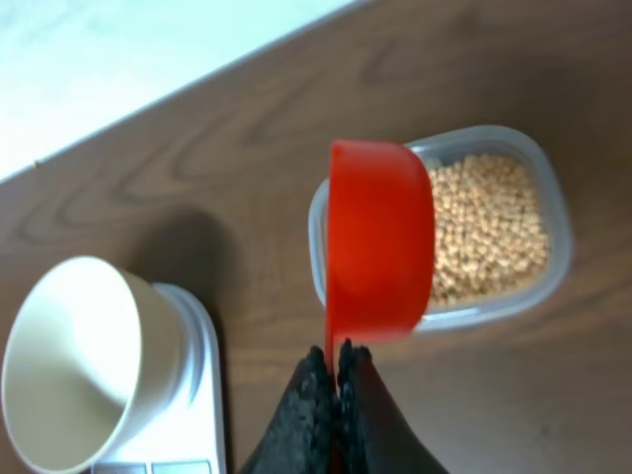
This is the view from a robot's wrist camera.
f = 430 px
Give me the range from the camera to the spot at pixel (551, 198). A rough figure will do.
Approximately 24 centimeters.
Give me the range from the camera to the spot at pixel (124, 454). A rough figure will do.
Approximately 40 centimeters.
Give me the range from the camera to the spot at pixel (7, 436). A rough figure will do.
Approximately 51 centimeters.
Give me the range from the camera to the spot at pixel (614, 165). A rough figure will do.
Approximately 29 centimeters.
Give me the range from the camera to the spot at pixel (138, 342). A rough figure will do.
Approximately 31 centimeters.
